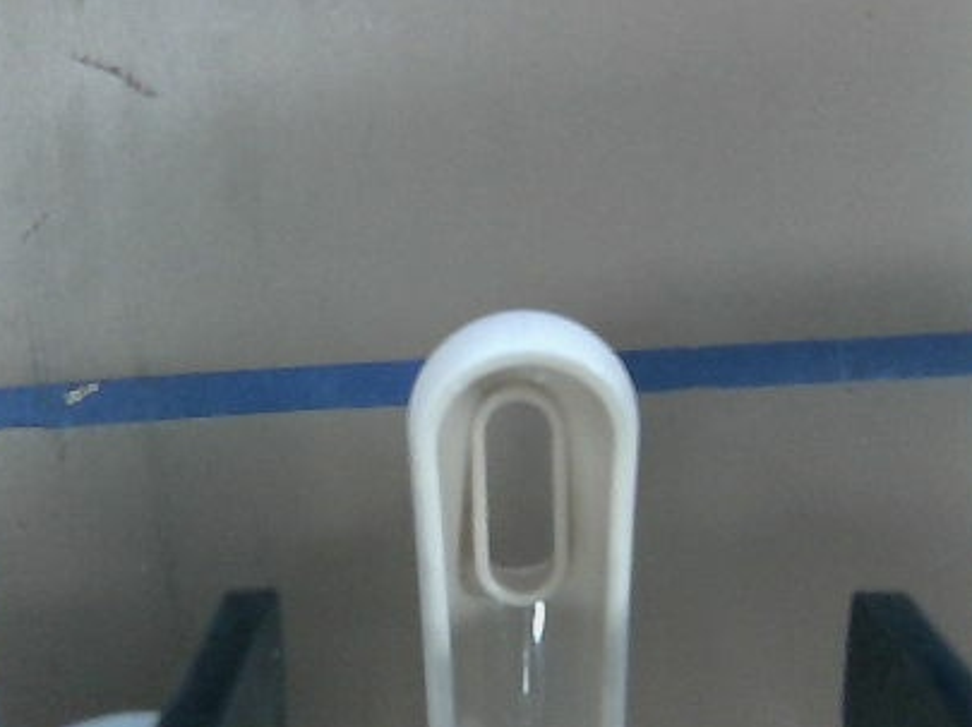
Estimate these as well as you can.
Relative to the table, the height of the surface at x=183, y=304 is 0.0 cm.
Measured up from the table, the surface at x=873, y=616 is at 10.1 cm.
